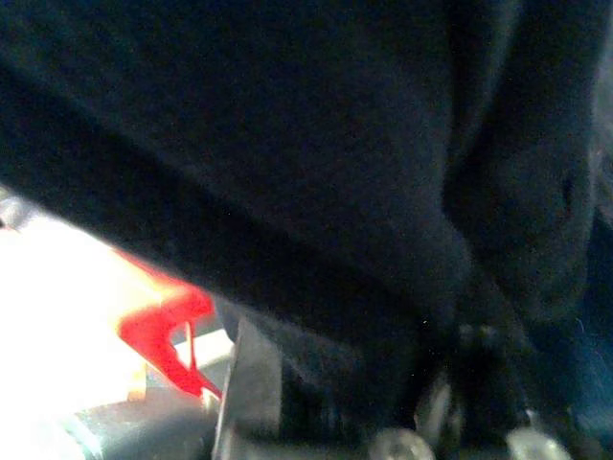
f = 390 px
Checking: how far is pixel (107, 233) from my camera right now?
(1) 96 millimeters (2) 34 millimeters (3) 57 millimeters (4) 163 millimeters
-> (3) 57 millimeters
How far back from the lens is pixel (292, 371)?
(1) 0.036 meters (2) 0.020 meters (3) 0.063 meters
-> (3) 0.063 meters
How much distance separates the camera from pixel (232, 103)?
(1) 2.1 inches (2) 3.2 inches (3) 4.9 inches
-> (1) 2.1 inches
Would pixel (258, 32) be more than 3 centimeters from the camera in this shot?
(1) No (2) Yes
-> (2) Yes
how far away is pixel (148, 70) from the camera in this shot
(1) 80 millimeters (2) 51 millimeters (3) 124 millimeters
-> (2) 51 millimeters
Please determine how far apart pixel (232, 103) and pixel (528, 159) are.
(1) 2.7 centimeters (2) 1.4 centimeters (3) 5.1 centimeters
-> (3) 5.1 centimeters
